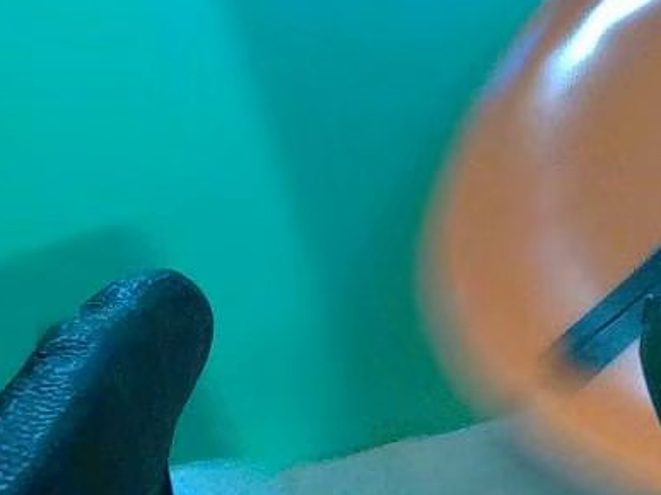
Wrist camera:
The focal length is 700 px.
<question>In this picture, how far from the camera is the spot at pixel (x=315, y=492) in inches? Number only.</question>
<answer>15.5</answer>
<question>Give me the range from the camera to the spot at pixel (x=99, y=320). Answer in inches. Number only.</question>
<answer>3.2</answer>
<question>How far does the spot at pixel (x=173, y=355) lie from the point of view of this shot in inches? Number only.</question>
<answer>3.6</answer>
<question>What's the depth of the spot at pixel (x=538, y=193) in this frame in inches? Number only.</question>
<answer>9.6</answer>
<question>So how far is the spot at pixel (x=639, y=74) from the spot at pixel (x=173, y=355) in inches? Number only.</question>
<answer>7.5</answer>
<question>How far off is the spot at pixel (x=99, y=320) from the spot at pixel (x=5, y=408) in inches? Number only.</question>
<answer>0.6</answer>
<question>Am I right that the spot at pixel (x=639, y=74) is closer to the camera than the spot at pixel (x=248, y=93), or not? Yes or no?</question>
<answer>yes</answer>
